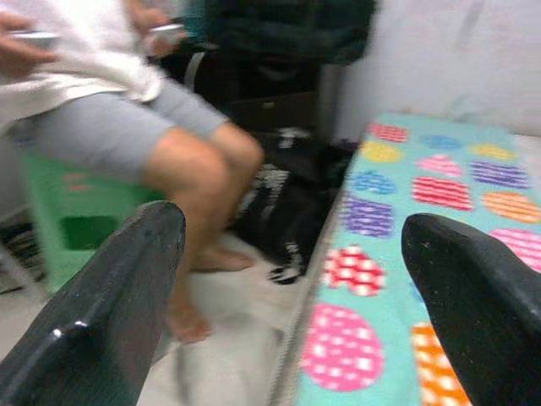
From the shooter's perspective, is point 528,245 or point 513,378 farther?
point 528,245

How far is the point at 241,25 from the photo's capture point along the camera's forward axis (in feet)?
3.377

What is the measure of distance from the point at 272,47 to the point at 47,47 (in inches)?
24.42

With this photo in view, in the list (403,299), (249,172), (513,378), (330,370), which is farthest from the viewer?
(249,172)

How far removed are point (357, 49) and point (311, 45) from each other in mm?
149

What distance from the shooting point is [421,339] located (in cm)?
50.5

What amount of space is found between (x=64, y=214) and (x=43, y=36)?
474 mm

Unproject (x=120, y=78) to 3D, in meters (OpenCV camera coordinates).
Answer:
(-0.345, -0.281, 0.767)

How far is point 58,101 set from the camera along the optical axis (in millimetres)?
661

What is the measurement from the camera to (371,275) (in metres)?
0.618

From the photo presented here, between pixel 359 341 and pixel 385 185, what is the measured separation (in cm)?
48.6

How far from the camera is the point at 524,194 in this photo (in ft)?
2.861

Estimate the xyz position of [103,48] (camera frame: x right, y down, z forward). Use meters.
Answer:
(-0.375, -0.340, 0.750)

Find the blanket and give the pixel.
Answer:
(385, 243)

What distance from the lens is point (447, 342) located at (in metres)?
0.080

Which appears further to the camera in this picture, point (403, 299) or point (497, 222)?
point (497, 222)

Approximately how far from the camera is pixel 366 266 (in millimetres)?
639

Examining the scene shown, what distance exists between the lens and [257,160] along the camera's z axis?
921 millimetres
